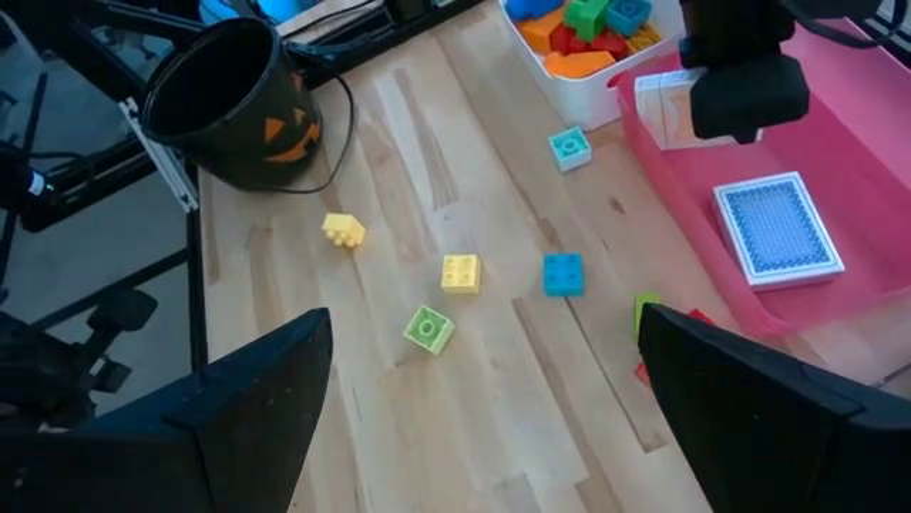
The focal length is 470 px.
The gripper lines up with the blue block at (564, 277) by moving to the right.
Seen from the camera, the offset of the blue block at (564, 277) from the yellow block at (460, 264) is 88 millimetres to the right, 10 millimetres down and 36 millimetres back.
